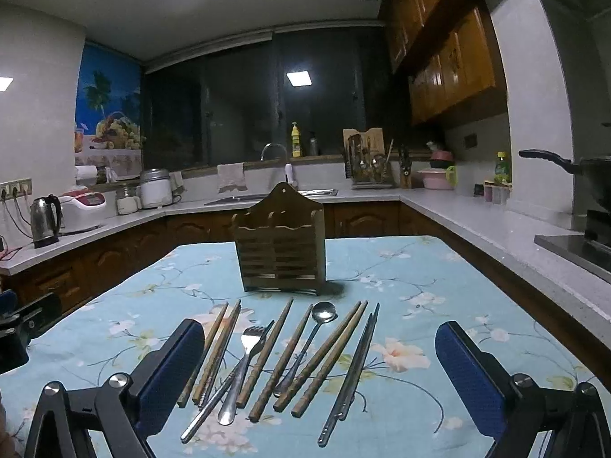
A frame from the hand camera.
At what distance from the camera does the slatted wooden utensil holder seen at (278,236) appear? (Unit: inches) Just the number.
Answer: 17.5
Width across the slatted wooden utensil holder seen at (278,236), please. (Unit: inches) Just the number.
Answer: 6.2
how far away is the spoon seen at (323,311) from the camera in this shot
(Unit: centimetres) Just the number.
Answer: 38.6
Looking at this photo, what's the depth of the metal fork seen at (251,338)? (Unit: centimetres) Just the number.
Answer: 33.5
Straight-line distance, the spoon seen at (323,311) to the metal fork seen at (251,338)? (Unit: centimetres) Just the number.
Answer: 11.0
